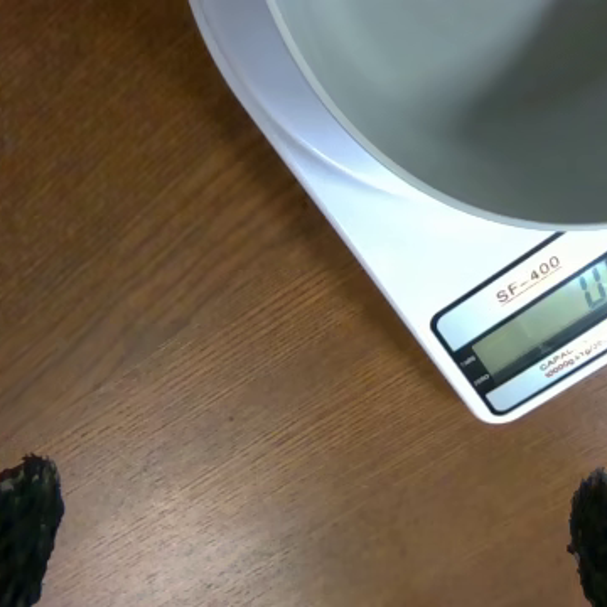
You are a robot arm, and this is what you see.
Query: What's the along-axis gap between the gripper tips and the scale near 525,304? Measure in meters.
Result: 0.091 m.
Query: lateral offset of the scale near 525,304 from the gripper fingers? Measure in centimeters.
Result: Right by 6.6 cm.
